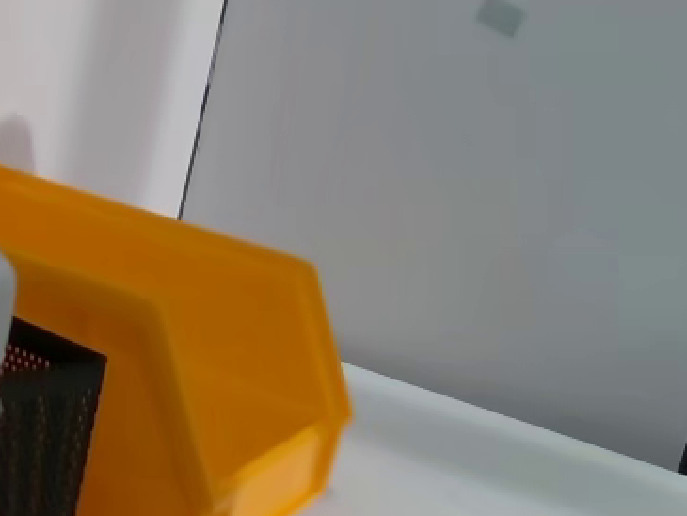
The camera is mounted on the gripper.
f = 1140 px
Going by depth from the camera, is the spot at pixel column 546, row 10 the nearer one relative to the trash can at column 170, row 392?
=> no
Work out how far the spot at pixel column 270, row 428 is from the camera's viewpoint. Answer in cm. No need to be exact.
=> approximately 48 cm
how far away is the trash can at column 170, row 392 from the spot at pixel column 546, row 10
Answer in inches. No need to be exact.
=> approximately 19 in
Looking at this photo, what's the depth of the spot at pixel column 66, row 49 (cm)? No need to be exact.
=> approximately 66 cm
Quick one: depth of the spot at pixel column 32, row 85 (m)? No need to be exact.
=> approximately 0.64 m
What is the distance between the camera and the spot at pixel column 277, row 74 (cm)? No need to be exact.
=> approximately 83 cm
